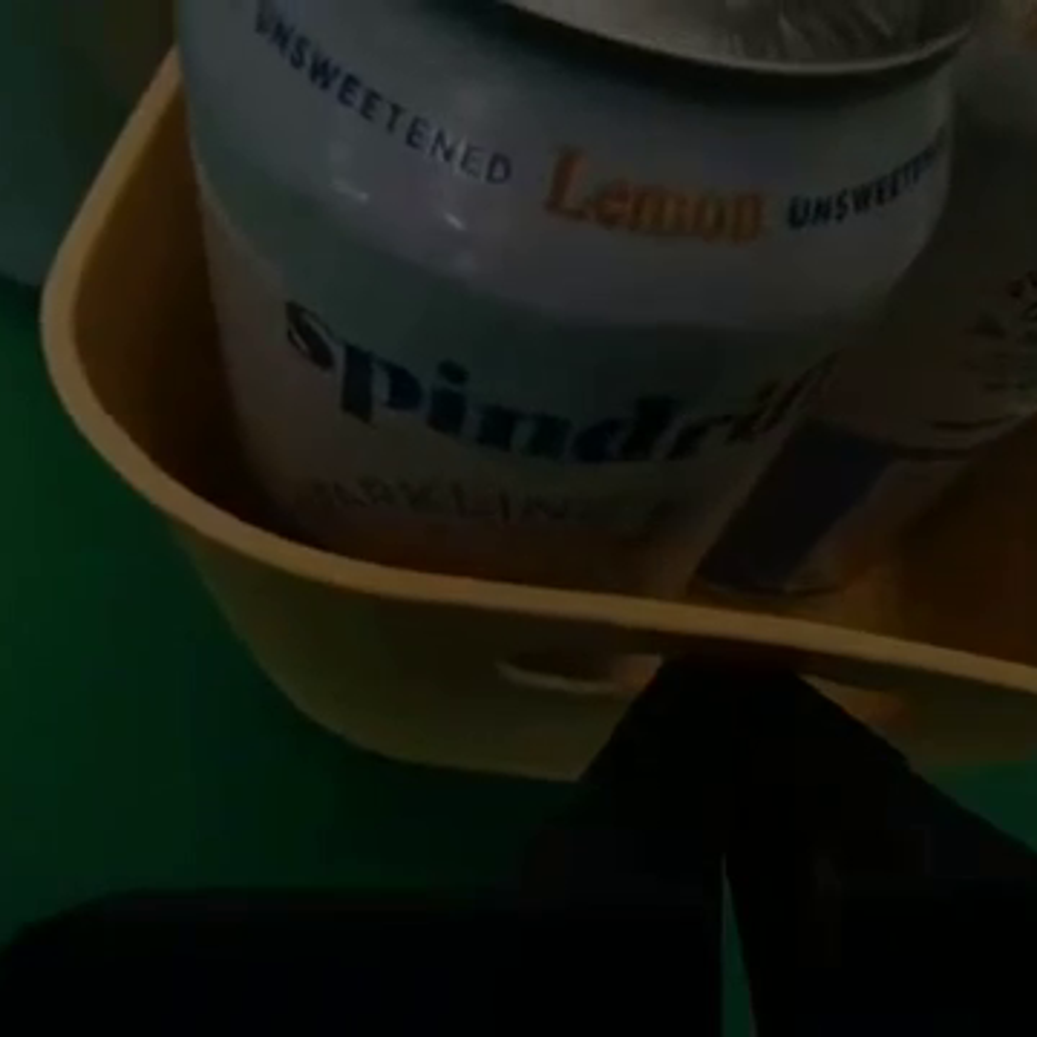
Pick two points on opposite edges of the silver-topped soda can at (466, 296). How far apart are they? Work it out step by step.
Real span ≈ 6.4 cm
Opposite edges: (217, 294), (882, 301)
Span in the image = √((882 − 217)² + (301 − 294)²) = 665 px
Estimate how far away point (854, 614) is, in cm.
18.7
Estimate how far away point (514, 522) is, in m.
0.099
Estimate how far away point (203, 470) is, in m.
0.119
